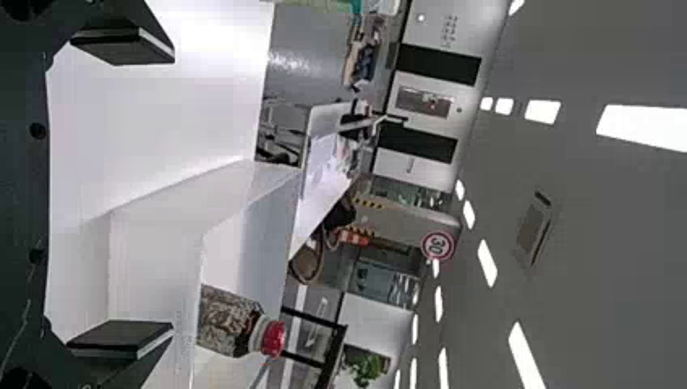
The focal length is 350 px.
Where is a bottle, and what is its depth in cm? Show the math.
Position in the image: (238, 333)
Opposite edges: (230, 355), (248, 300)
Size in pixels = sqrt((248 - 230)^2 + (355 - 300)^2) = 58 px
Actual size: about 6.0 cm
Depth = focal length * actual size / size in pixels = 350 * 6.0 / 58 = 36.2 cm
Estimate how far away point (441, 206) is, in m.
11.56
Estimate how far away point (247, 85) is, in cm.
47.9
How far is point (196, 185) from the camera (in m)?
0.38
